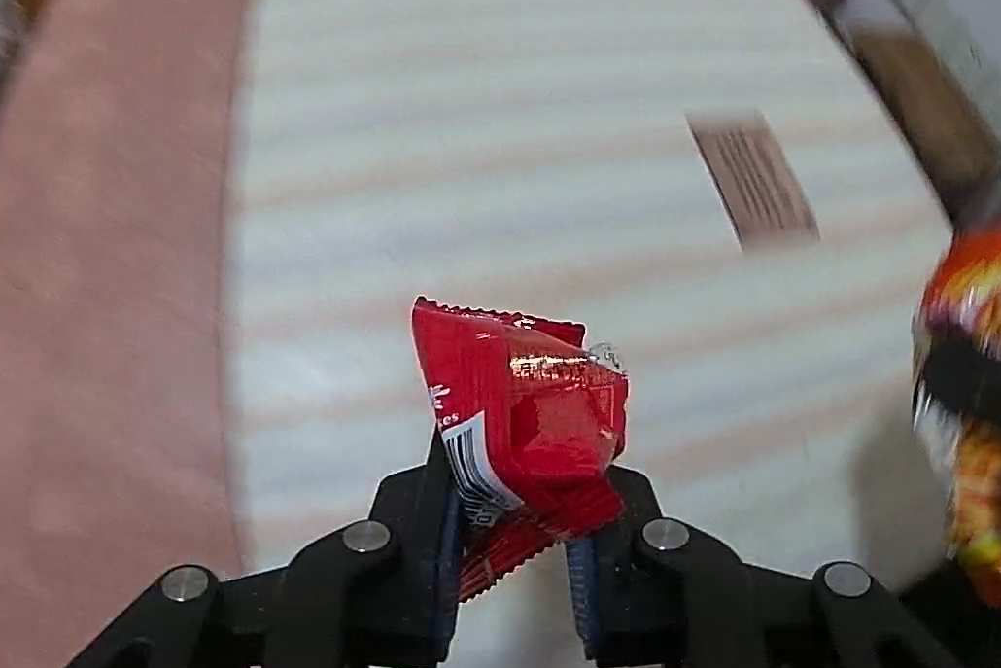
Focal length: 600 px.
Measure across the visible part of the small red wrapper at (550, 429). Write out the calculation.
Physical span ≈ 2.6 cm
Opposite edges: (446, 448), (624, 417)
Span in the image = √((624 − 446)² + (448 − 417)²) = 181 px
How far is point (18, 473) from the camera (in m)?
0.189
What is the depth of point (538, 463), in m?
0.073
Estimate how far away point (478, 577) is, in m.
0.091
